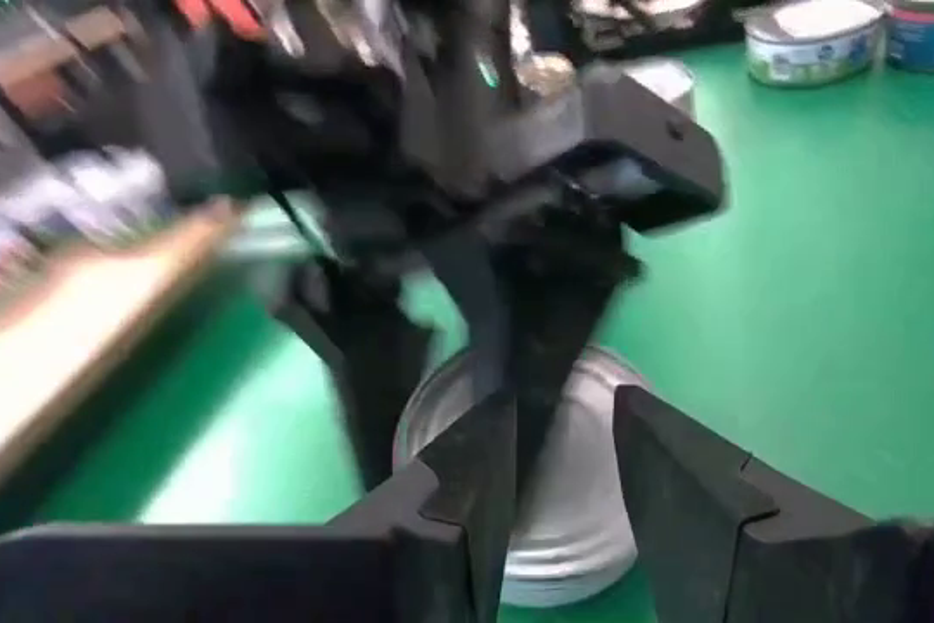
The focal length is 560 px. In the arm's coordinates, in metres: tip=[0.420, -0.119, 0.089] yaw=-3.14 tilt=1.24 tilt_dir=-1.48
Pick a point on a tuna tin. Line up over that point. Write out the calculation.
Tuna tin: at (812, 35)
Spot straight below the gripper: (633, 616)
Offset right in the picture ~ 0.173 m
Offset up in the picture ~ 0.328 m
Picture right, in the arm's axes = (cos(yaw), sin(yaw)) = (cos(-3.14), sin(-3.14)) = (-1.000, -0.002)
Picture up, in the arm's axes = (-sin(yaw), cos(yaw)) = (0.002, -1.000)
Move = offset right * picture right + offset up * picture up = 0.173 * (-1.000, -0.002) + 0.328 * (0.002, -1.000) = (-0.172, -0.328) m
New position = tip + move = (0.420, -0.119) + (-0.172, -0.328) = (0.248, -0.447) m
Distance to move = sqrt((-0.172)**2 + (-0.328)**2) = 0.370 m
Lined up already (within 0.02 m)? 0.370 >= 0.02, so no
